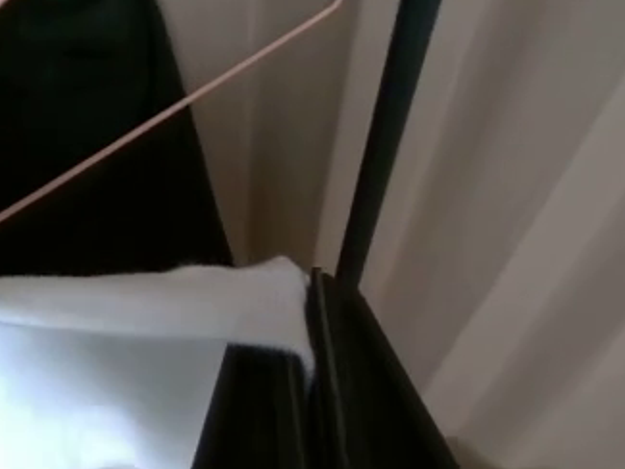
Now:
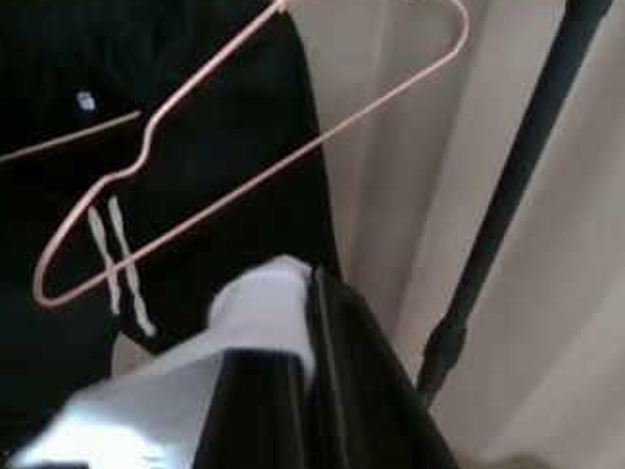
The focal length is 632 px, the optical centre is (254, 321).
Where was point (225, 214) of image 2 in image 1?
[81, 193]
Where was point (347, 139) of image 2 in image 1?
[227, 108]
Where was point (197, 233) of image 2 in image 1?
[49, 216]
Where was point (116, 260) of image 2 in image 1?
out of view
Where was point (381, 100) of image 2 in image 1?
[259, 63]
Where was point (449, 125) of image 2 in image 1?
[331, 89]
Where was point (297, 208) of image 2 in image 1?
[170, 185]
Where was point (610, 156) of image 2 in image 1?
[503, 120]
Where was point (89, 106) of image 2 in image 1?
out of view
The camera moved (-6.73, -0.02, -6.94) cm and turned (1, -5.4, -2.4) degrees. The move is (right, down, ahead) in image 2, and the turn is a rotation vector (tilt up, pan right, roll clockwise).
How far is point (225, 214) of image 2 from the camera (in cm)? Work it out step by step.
In image 1: (81, 193)
Lens distortion: small
Without the rotation = (81, 193) rotated by (-1, 5.4, 2.4) degrees = (149, 201)
Shift in x = 149 − 225 = -76 px
Pixels from centre = 149 − 254 = -105 px
Depth = (focal length × move right − pixels from centre × move ahead) / shift = (632 × (-6.73) − (-105) × (-6.94)) / (-76) = (-4253.36 − 728.7) / (-76) = -4982.06 / (-76) = 65.6 cm
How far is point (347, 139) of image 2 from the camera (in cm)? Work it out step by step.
In image 1: (227, 108)
Lens distortion: small
Without the rotation = (227, 108) rotated by (-1, 5.4, 2.4) degrees = (295, 120)
Shift in x = 295 − 347 = -52 px
Pixels from centre = 295 − 254 = 41 px
Depth = (focal length × move right − pixels from centre × move ahead) / shift = (632 × (-6.73) − 41 × (-6.94)) / (-52) = (-4253.36 − (-284.54)) / (-52) = -3968.82 / (-52) = 76.3 cm
